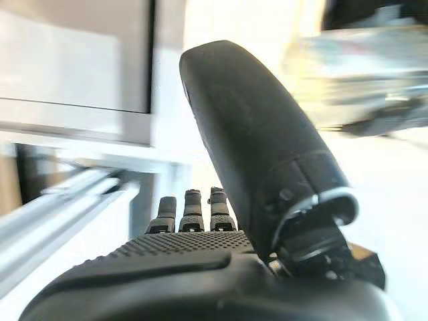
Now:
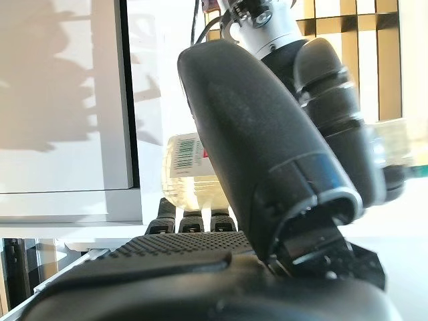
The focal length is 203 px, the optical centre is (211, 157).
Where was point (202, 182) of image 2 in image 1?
hidden
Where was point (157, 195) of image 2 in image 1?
[169, 122]
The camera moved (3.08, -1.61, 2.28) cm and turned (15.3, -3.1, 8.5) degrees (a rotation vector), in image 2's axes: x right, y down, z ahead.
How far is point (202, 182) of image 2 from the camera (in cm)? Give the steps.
Same point in image 1: hidden, so can't triangulate
Estimated depth ~ 13.1 cm
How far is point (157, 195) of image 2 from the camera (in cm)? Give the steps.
Same point in image 1: (169, 122)
Lens distortion: small
With the camera's turn undone = (169, 122) rotated by (-15.3, 3.1, -8.5) degrees = (180, 182)
Shift in x = 180 - 157 = 23 px
Pixels from centre = 180 - 211 = -31 px
Depth = (focal length * move right - pixels from centre * move ahead) / shift = (203 * 3.08 - (-31) * 2.28) / 23 = (625.24 - (-70.68)) / 23 = 695.92 / 23 = 30.3 cm
